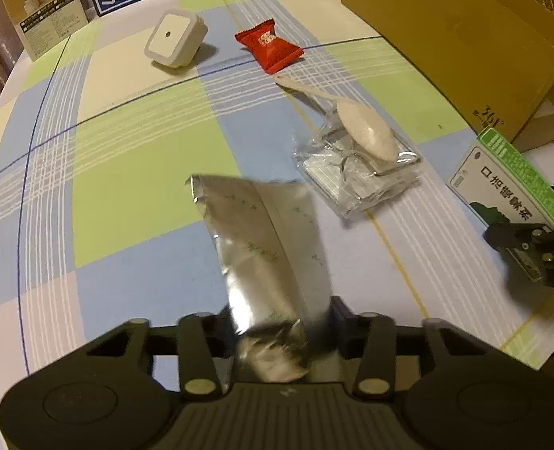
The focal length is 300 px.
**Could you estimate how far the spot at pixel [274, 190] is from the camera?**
~15.0 centimetres.

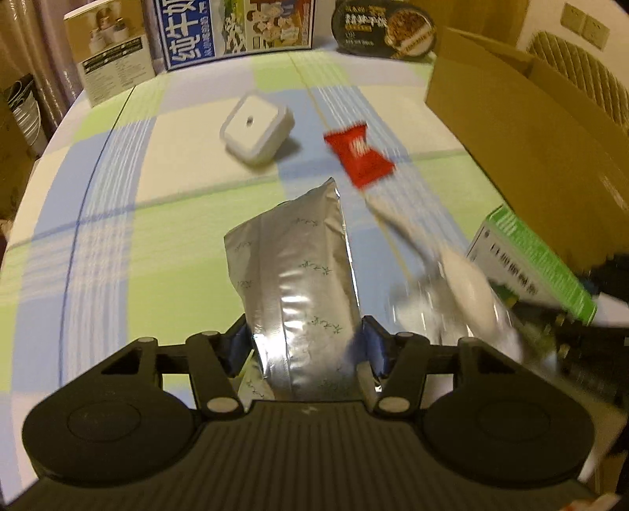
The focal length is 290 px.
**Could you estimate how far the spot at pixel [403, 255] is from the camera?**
~22.8 centimetres.

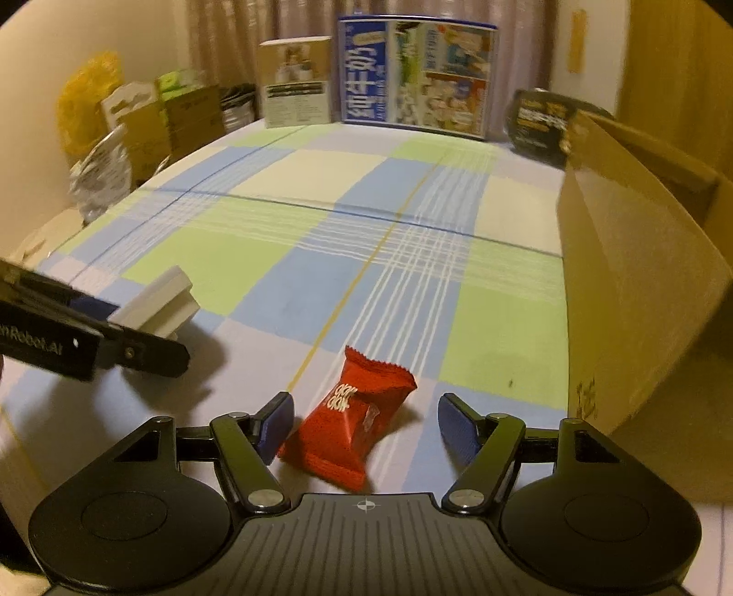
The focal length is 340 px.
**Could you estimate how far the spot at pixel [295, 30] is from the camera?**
~115.3 centimetres.

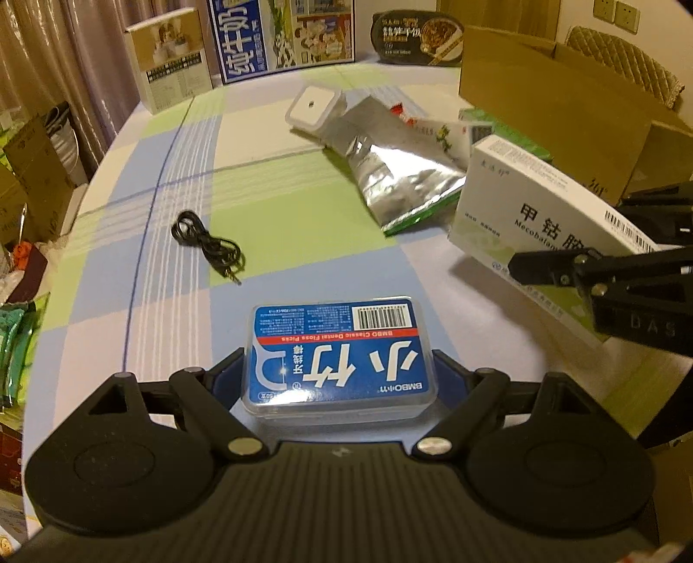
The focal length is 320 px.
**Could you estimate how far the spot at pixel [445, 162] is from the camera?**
~24.3 centimetres.

